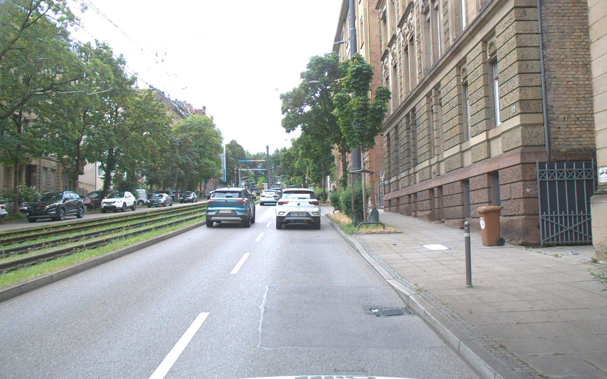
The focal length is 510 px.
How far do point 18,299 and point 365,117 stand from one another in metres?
13.2

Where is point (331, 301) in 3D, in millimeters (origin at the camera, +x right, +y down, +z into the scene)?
(395, 1531, 7316)

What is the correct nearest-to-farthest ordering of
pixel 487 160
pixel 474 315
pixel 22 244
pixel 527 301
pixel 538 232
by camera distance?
pixel 474 315
pixel 527 301
pixel 538 232
pixel 487 160
pixel 22 244

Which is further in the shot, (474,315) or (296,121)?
(296,121)

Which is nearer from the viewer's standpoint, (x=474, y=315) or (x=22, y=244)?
(x=474, y=315)

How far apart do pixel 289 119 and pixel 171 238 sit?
41.6ft

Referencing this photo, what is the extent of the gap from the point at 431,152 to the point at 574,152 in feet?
28.2

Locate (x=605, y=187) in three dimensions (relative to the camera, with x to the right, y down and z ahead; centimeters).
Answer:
(528, -3, 890)

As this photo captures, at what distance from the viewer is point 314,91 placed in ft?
82.4

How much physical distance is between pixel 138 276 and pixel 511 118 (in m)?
9.42

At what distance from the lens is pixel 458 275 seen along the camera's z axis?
8580 mm

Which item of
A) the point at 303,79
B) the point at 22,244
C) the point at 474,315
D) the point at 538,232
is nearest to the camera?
the point at 474,315

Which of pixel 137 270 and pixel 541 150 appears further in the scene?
pixel 541 150

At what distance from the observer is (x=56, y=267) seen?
9414mm

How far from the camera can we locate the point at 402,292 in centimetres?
778

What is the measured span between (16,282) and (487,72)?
1238 centimetres

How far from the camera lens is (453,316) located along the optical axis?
227 inches

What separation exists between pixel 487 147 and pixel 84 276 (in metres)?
10.7

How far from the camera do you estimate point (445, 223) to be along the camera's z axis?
18.1 m

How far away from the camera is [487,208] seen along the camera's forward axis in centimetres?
1222

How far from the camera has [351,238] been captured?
48.4 feet

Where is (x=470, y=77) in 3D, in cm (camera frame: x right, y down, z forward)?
(503, -322, 1536)

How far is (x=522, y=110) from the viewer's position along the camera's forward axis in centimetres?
1197
